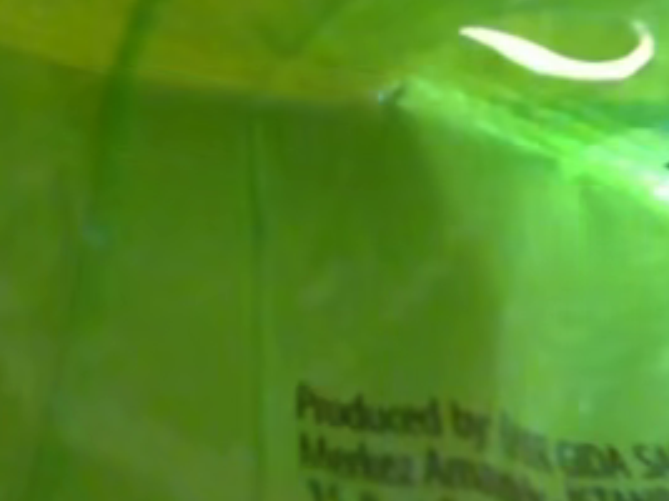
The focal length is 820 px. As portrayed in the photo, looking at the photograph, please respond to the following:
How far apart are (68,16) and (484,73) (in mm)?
86

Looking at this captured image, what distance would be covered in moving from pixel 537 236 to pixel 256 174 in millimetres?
64

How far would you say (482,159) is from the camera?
181mm

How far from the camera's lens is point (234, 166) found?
163 mm

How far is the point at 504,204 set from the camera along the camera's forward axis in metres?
0.182

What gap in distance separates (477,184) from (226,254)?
5.9 centimetres

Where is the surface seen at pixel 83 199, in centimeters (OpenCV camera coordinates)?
(-4.7, -1.0, 14.8)

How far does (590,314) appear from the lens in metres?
0.186

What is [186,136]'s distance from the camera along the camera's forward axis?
0.161 m

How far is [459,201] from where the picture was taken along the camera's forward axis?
17.8cm

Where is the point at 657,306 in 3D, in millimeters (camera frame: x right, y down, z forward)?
(71, 12, 195)

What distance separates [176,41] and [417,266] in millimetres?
67

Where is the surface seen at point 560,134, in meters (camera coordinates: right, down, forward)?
(0.049, -0.026, 0.187)

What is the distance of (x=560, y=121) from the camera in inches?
7.25

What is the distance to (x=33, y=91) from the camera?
0.492 feet

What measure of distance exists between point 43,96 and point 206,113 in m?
0.033

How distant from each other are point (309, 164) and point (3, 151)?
2.39 inches

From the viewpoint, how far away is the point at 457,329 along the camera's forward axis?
16.8cm
